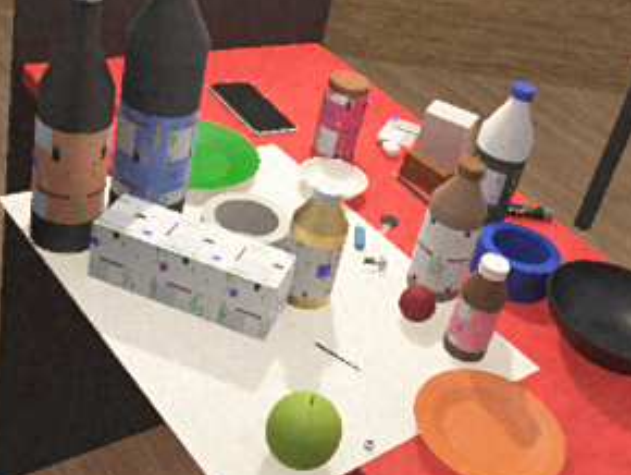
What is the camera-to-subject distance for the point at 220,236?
0.94m

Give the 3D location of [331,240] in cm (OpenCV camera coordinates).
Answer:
(1.8, 0.3, 93.0)

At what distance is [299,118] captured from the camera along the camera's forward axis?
135.4cm

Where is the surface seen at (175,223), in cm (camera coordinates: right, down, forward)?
(-14.8, -1.6, 93.9)

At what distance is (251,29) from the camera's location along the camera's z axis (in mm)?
1516

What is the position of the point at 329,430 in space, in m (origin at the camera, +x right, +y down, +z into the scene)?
(0.013, 0.163, 0.769)

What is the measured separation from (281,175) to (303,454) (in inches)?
20.33

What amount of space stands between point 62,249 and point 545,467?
0.55m

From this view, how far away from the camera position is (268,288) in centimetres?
88.5

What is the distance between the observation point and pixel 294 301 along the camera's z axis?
3.198 feet

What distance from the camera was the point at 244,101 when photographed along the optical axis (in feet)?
4.42

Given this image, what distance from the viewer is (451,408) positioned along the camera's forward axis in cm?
89.2

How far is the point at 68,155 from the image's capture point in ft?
2.96

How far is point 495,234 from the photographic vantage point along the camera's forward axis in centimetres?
110.9
